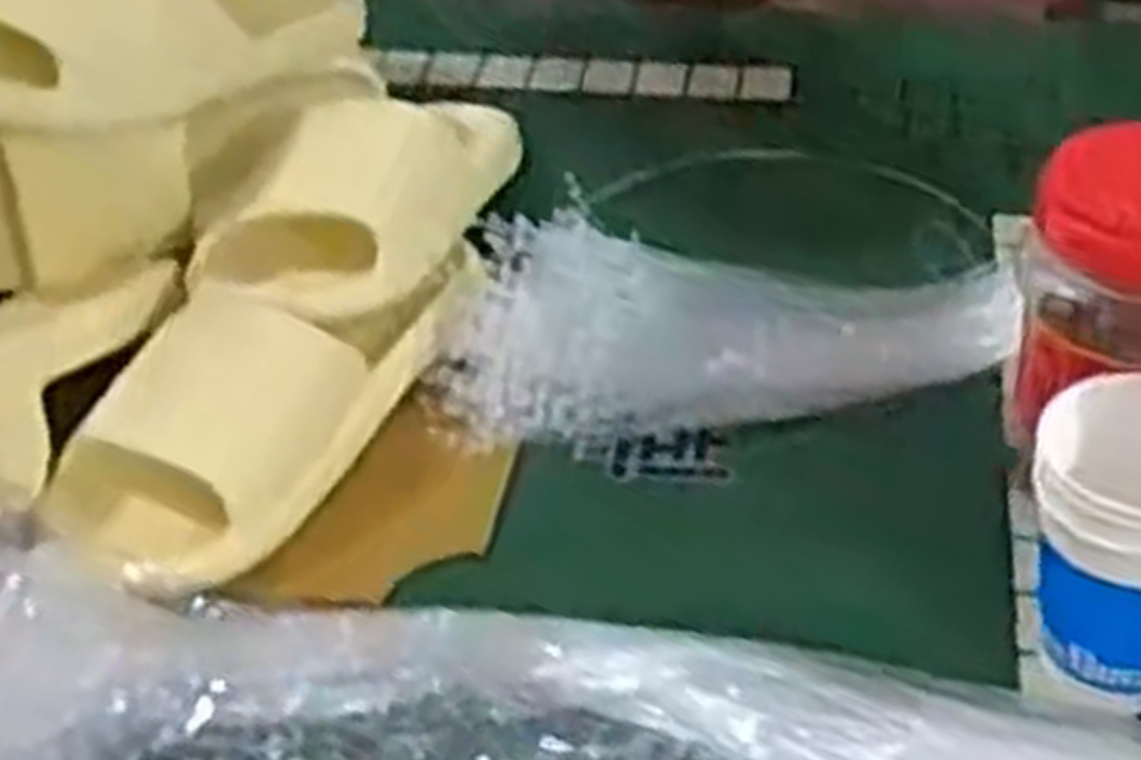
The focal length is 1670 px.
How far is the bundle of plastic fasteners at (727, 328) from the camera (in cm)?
73.2
